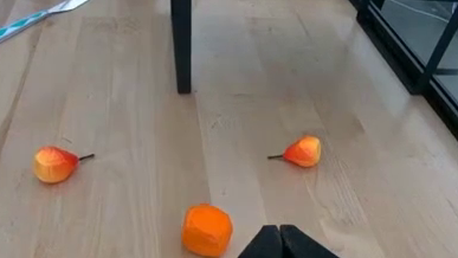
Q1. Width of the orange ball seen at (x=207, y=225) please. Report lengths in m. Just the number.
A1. 0.037

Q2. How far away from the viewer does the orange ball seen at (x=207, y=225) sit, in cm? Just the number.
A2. 28.7

